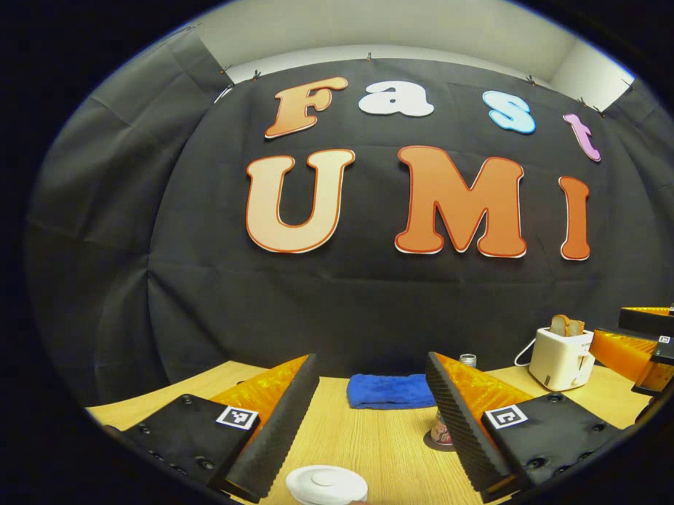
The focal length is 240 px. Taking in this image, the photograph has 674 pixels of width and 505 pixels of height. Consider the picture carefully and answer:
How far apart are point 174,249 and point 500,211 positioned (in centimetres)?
95.3

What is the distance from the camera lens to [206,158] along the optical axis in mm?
657

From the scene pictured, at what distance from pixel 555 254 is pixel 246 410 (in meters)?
0.775

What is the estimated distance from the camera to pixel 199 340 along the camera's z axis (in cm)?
59.7

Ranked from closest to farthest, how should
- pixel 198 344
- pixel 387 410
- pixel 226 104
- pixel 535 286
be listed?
pixel 387 410, pixel 535 286, pixel 198 344, pixel 226 104

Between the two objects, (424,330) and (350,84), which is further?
(350,84)

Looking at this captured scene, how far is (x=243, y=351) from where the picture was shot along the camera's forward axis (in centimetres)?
59.7

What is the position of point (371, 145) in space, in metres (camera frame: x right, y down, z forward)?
(0.088, -0.342, 0.586)

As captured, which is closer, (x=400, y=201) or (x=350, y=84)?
(x=400, y=201)

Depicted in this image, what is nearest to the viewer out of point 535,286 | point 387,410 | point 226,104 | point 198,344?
point 387,410

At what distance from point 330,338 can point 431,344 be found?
0.868 feet

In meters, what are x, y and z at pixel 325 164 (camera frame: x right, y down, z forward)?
(-0.038, -0.276, 0.605)

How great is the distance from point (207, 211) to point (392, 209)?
0.551 meters

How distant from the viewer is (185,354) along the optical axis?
573 millimetres

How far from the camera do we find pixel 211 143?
0.663m

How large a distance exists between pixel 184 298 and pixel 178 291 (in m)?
0.030

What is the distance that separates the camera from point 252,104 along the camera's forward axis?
2.234ft

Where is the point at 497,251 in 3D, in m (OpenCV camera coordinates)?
(0.402, -0.005, 0.486)

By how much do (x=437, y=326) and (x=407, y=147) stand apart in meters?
0.543

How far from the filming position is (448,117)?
0.555m

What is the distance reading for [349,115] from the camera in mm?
623

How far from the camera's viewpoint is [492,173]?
0.501 m

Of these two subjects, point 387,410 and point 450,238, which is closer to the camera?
point 387,410
